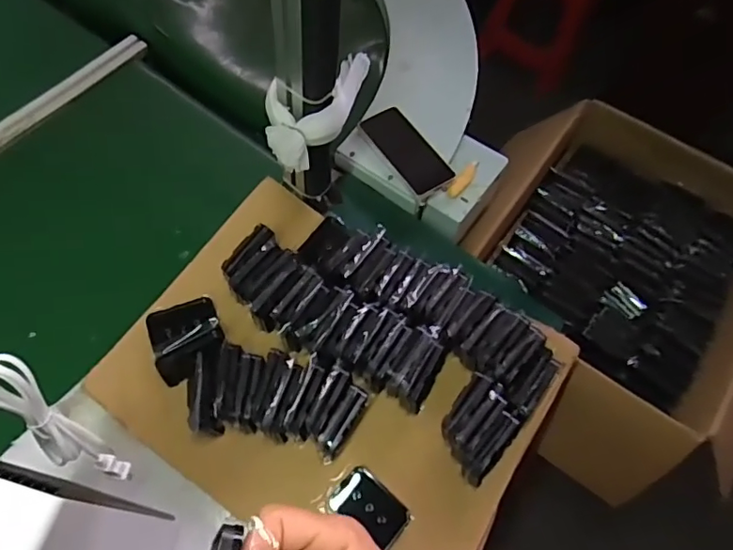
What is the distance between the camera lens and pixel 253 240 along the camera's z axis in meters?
0.700

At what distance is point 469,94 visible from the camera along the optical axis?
0.908 m

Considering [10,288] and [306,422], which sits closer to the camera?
[306,422]

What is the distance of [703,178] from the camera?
1.030 metres

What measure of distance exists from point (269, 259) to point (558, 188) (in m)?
0.637

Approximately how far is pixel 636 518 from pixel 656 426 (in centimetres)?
62.3

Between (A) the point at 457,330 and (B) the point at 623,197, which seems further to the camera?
(B) the point at 623,197

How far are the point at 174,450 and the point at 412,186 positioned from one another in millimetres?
483

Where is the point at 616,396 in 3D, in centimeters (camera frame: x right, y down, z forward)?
(37.7, 18.2, 85.2)

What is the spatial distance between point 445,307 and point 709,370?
1.603 feet

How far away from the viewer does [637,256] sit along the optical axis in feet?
3.377

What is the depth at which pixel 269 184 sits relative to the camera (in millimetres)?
769

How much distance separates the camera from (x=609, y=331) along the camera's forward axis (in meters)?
0.954

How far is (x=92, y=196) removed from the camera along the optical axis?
3.107 ft

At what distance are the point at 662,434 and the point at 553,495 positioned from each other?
0.694 m

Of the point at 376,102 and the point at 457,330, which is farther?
the point at 376,102

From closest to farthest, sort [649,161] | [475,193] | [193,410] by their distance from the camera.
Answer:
1. [193,410]
2. [475,193]
3. [649,161]

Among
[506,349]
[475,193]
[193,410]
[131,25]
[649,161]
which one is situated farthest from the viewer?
[649,161]

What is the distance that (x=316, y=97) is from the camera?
599 mm

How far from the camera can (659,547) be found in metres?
1.288

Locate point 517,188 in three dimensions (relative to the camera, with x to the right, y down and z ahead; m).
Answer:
(0.263, -0.152, 0.959)

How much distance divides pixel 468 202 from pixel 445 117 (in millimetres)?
164

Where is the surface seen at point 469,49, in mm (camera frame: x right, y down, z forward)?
(180, -396, 947)
